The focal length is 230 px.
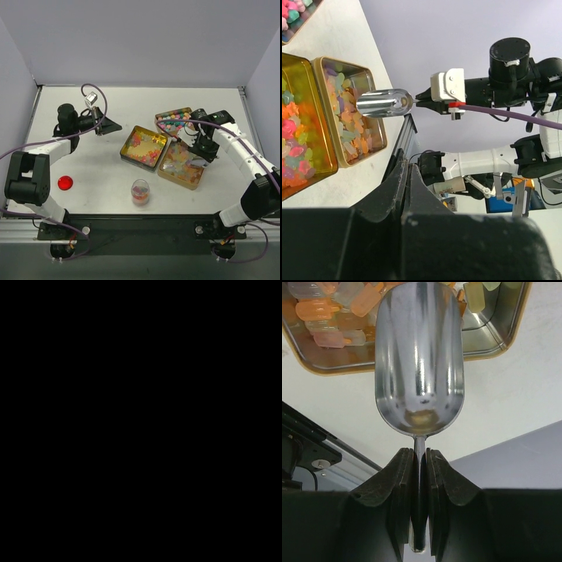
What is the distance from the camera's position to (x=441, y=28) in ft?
2.300

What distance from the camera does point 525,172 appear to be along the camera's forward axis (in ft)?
1.867

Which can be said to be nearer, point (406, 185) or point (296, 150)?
point (406, 185)

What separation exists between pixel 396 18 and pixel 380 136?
397 millimetres

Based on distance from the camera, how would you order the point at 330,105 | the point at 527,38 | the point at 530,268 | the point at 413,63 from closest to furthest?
the point at 530,268, the point at 330,105, the point at 527,38, the point at 413,63

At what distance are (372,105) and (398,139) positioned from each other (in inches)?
13.19

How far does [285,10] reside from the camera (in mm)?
336

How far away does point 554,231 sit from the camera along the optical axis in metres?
2.537

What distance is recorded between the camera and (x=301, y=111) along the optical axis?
341 mm

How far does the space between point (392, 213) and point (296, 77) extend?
332 mm

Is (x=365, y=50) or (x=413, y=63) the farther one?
(x=413, y=63)

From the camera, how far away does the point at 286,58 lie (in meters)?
0.296

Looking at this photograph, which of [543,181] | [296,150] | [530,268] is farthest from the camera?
[543,181]

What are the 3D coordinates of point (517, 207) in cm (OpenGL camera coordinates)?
(36.1, -25.4, -86.7)

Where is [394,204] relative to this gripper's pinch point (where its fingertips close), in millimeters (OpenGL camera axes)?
(-1, -4, 69)

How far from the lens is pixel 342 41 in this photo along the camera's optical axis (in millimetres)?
519

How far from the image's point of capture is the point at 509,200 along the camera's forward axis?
1002 millimetres

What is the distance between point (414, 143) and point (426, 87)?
0.221 meters

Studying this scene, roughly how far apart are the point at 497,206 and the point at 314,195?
273.2cm

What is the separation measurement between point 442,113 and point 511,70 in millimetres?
126

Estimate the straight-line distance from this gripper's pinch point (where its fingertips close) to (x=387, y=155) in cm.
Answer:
51.0

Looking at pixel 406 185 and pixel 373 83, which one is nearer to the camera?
pixel 406 185

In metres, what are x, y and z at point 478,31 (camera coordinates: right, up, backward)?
(0.169, 0.326, -0.694)

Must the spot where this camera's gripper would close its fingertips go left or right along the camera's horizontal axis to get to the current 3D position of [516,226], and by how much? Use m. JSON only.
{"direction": "right", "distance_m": 0.022}

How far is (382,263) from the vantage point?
0.061 metres

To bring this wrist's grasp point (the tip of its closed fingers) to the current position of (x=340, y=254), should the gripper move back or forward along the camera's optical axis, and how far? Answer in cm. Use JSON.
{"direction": "back", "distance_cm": 11.6}

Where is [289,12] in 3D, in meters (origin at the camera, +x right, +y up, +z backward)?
(-0.202, 0.193, -0.341)
